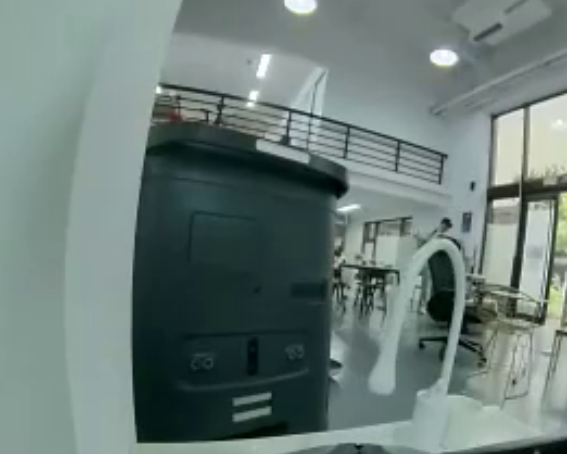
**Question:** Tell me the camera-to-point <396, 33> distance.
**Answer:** ~5.2 metres.

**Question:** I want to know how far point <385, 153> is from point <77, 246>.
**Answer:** ~6.5 metres.

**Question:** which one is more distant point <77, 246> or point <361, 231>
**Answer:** Point <361, 231>.

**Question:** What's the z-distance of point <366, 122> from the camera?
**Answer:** ~6.0 metres.

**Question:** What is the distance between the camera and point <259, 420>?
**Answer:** ~0.7 metres.

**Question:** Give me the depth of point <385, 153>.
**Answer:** ~6.2 metres.

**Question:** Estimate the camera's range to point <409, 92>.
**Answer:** ~6.1 metres.

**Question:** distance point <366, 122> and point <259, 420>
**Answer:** ~6.1 metres.

